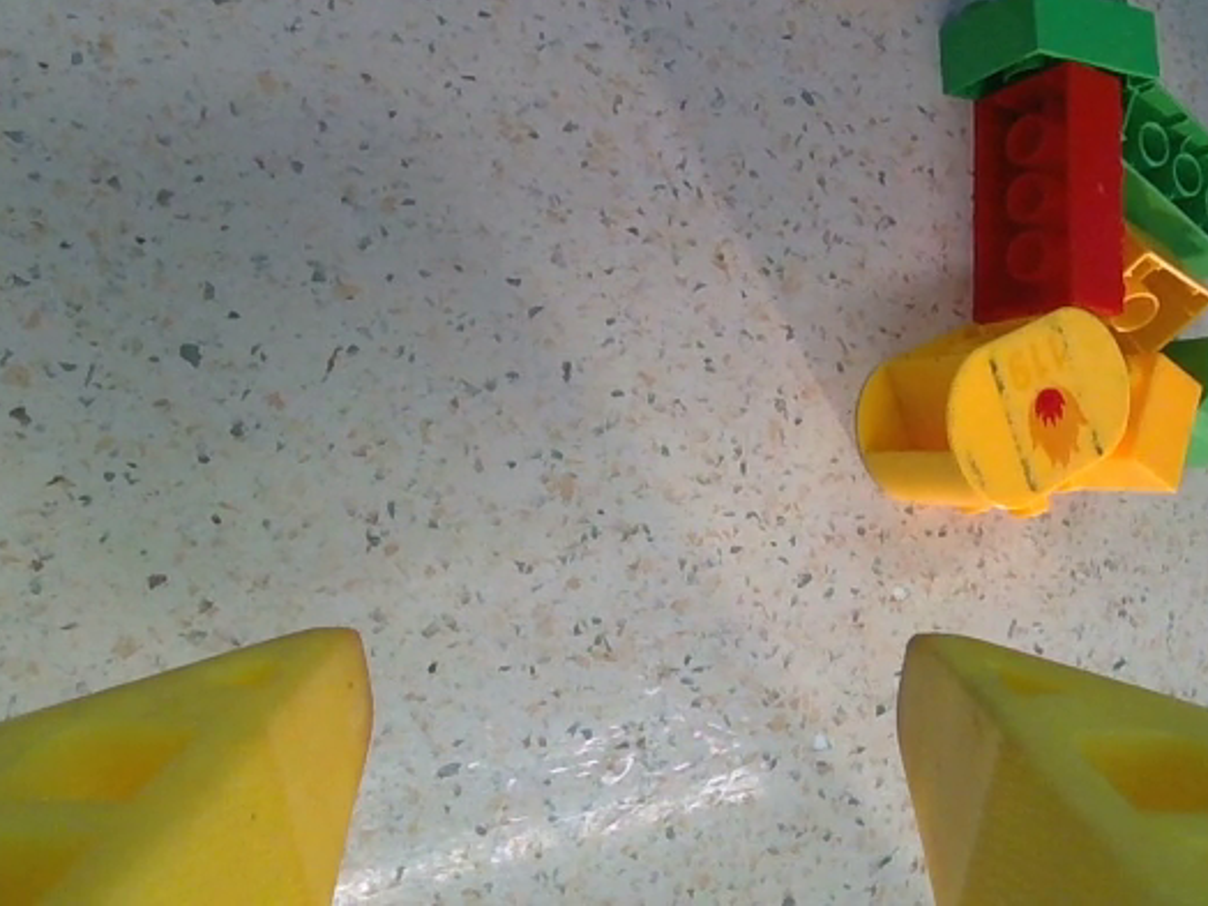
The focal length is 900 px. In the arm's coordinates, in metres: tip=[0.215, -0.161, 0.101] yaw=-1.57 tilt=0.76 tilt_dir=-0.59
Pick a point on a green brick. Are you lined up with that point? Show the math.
Green brick: pixel (1038, 24)
Where the gripper would land if lowered vertically: (416, 584)
Error right in the picture ≈ 0.142 m
Error up in the picture ≈ 0.133 m
Picture right, in the arm's axes = (cos(yaw), sin(yaw)) = (cos(-1.57), sin(-1.57)) = (0.001, -1.000)
Picture up, in the arm's axes = (-sin(yaw), cos(yaw)) = (1.000, 0.001)
Move = error right * picture right + error up * picture up = 0.142 * (0.001, -1.000) + 0.133 * (1.000, 0.001) = (0.133, -0.142) m
New position = tip + move = (0.215, -0.161) + (0.133, -0.142) = (0.348, -0.303) m
Distance to move = sqrt(0.133^2 + (-0.142)^2) = 0.195 m
Lined up (within 0.02 m)? 0.195 >= 0.02, so no
